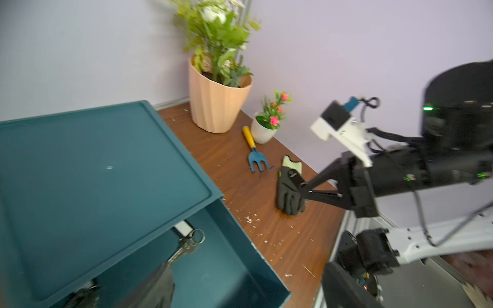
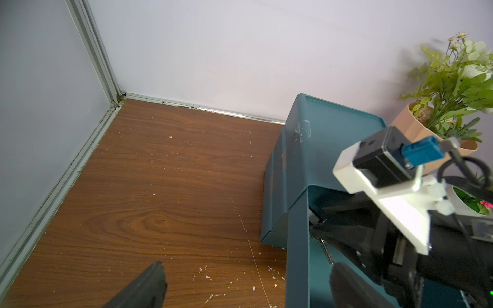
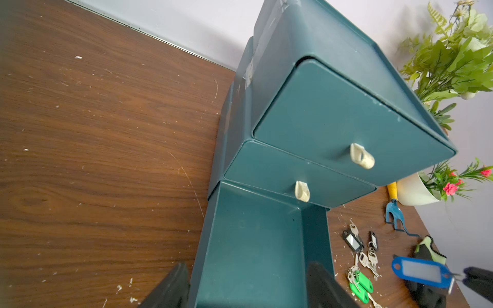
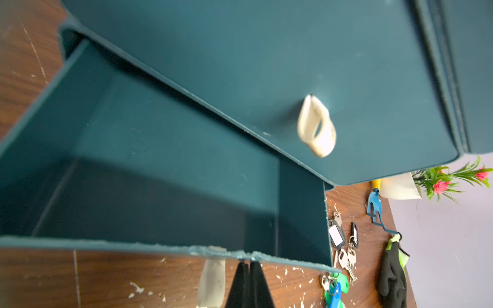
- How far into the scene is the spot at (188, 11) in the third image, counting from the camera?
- approx. 387 mm
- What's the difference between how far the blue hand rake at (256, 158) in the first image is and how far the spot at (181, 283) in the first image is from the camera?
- approx. 397 mm
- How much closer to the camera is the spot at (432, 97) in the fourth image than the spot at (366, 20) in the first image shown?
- 387 mm
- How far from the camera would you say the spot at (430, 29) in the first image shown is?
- approx. 402 mm
